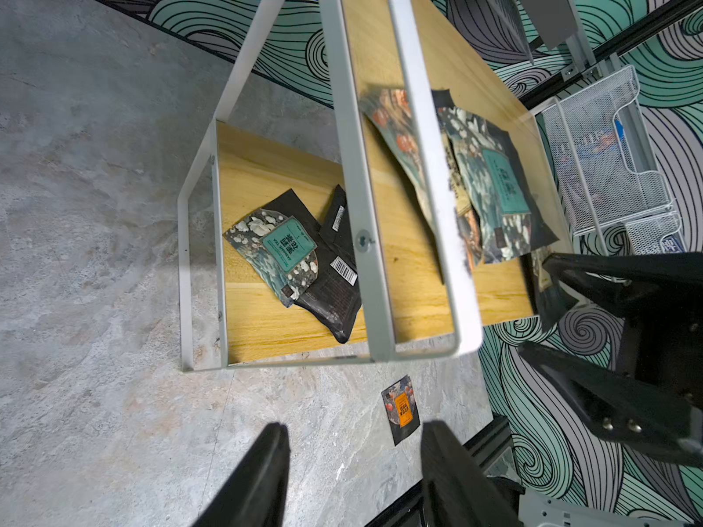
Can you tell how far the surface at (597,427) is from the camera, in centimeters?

19.3 cm

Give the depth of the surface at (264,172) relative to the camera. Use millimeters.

285 mm

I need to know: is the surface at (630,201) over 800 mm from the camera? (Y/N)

N

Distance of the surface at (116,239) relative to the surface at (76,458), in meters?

0.202 m

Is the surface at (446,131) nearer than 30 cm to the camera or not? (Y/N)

Y

